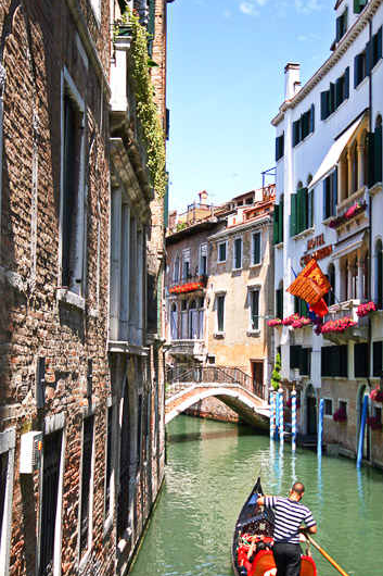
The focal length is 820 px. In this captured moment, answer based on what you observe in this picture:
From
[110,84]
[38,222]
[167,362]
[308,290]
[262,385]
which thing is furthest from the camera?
[167,362]

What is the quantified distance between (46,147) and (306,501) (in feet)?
37.8

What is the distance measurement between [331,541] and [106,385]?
560 centimetres

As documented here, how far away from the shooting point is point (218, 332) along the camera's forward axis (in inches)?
1337

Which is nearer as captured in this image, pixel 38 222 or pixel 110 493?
pixel 38 222

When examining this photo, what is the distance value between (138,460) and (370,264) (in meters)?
10.5

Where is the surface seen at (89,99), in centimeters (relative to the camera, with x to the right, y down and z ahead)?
(-82, -151, 661)

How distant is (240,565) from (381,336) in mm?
10834

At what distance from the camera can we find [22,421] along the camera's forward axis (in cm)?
431

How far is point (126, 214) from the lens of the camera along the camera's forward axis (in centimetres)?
962

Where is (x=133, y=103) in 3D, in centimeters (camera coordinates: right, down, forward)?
(-63, -201, 900)

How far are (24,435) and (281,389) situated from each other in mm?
23719

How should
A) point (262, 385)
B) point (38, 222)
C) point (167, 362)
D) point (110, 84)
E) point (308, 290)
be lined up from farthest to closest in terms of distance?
point (167, 362)
point (262, 385)
point (308, 290)
point (110, 84)
point (38, 222)

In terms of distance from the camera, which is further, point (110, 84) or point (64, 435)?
point (110, 84)

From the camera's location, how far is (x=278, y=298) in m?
28.0

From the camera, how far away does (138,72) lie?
941 centimetres

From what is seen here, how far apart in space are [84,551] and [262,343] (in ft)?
80.1

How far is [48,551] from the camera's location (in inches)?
204

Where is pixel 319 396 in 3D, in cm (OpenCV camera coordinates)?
(374, 315, 2390)

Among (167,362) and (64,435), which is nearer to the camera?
(64,435)

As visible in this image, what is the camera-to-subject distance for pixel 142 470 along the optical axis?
1137cm

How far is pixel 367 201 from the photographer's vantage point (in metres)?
19.6

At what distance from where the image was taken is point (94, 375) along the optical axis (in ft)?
22.9
